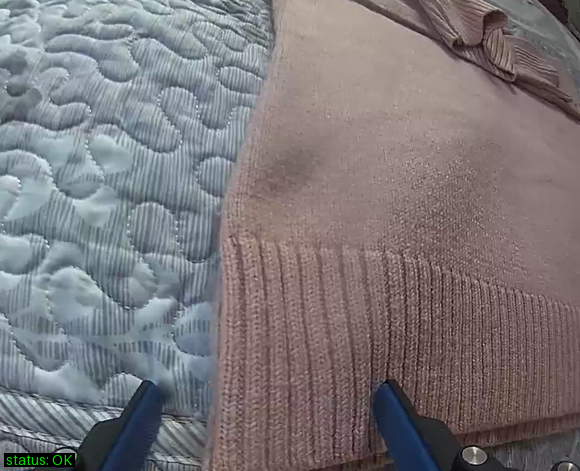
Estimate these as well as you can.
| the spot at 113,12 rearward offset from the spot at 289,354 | 59 millimetres |
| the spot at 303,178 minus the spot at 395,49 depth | -107 millimetres |
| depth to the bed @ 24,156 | 118 millimetres |
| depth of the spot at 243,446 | 89 millimetres |
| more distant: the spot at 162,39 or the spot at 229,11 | The spot at 229,11 |
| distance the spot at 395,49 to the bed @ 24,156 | 267 millimetres |
